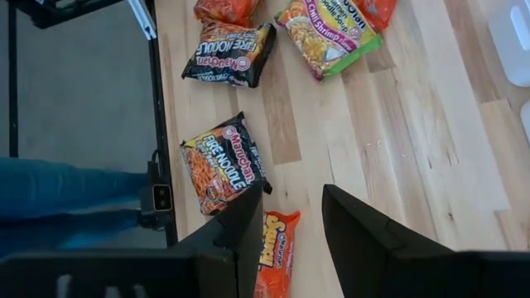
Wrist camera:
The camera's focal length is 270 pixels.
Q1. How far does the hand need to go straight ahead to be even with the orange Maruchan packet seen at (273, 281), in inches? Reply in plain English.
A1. Looking down the gripper's axis, the fingertips are behind the orange Maruchan packet seen at (273, 281) by 7.7 in.

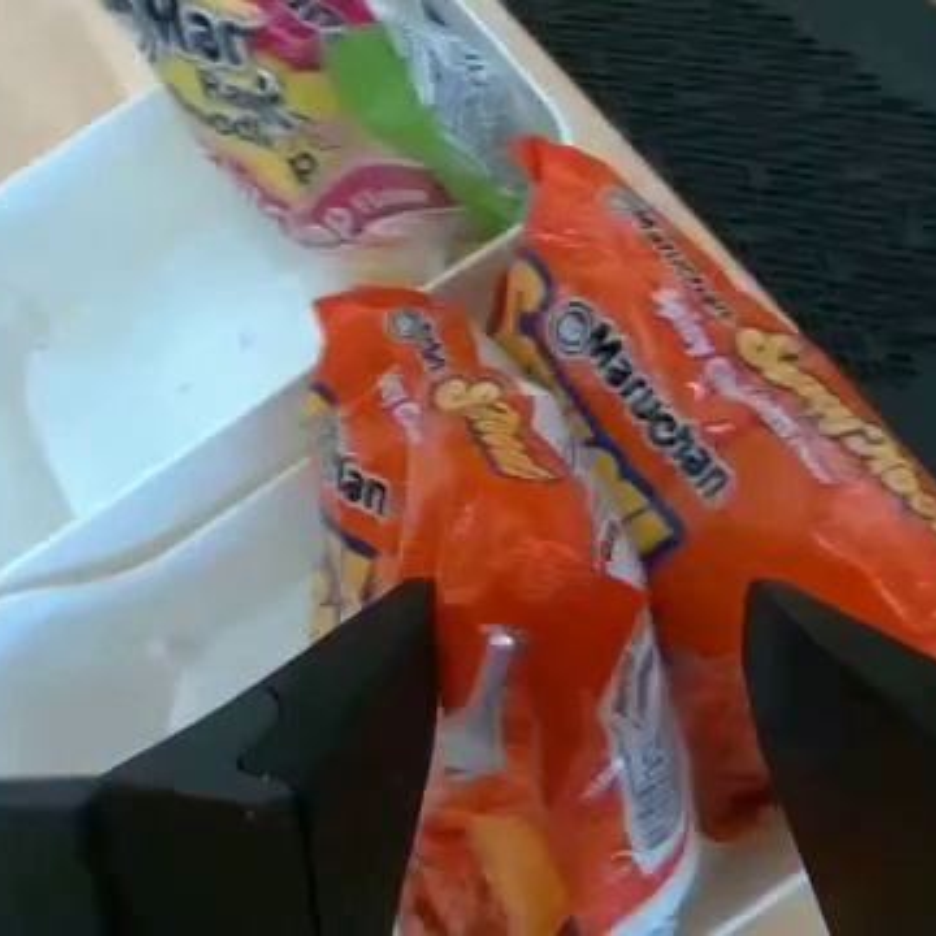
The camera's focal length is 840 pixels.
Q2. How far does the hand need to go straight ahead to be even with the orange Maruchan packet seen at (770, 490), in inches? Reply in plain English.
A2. Looking down the gripper's axis, the fingertips are behind the orange Maruchan packet seen at (770, 490) by 1.6 in.

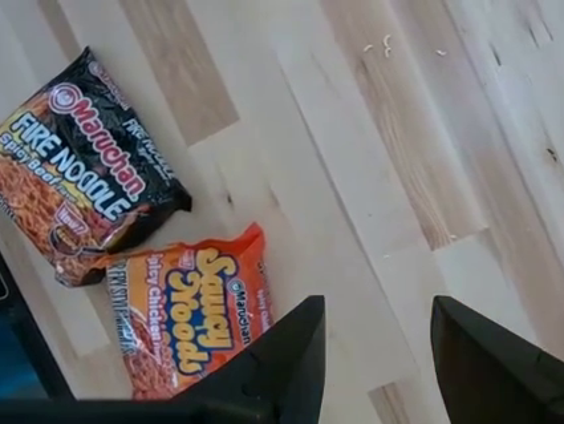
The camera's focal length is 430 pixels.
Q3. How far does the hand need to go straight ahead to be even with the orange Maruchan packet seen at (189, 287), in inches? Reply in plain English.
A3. Looking down the gripper's axis, the fingertips are behind the orange Maruchan packet seen at (189, 287) by 6.8 in.

